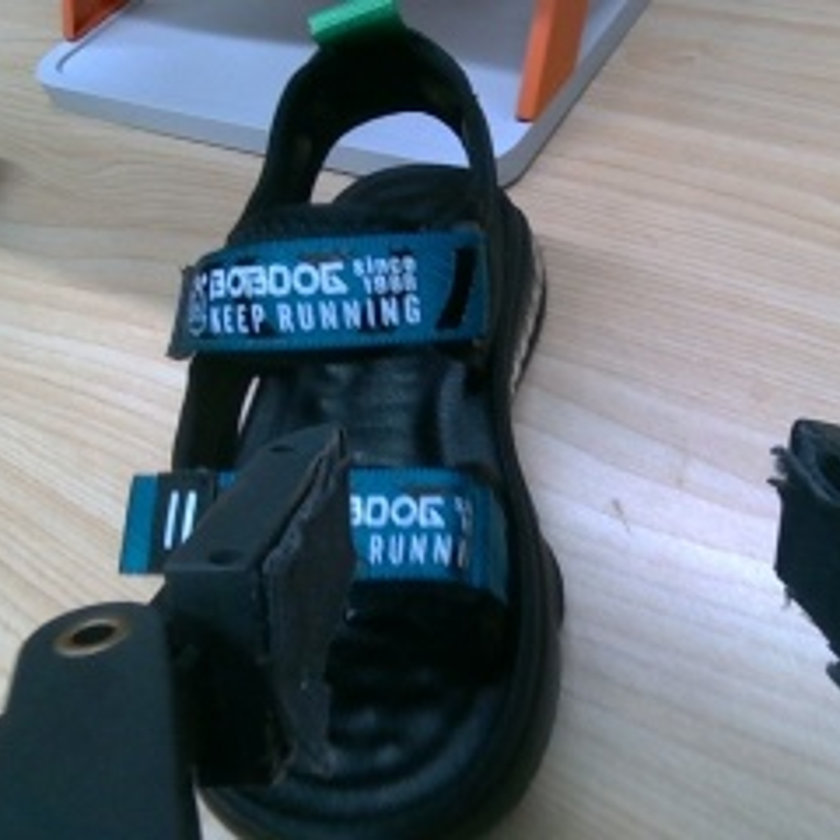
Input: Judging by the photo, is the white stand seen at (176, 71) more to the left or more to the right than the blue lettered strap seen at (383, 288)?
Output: Left
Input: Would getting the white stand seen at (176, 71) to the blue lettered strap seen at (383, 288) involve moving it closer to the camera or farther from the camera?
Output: Closer
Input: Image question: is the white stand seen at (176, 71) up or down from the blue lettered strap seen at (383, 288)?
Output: Up
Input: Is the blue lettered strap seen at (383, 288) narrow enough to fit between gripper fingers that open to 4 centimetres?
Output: Yes
